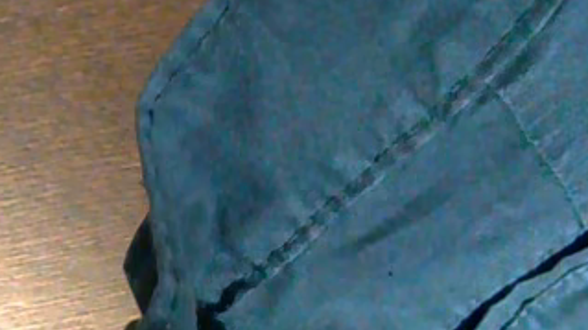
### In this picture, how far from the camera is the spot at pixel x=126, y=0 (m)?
about 0.163 m

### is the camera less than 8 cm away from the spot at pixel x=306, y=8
no

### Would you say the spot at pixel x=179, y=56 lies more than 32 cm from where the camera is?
no

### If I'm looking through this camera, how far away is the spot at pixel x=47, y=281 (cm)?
about 17.8 cm

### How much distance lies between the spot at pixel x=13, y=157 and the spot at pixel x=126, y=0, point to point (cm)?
about 5.7 cm

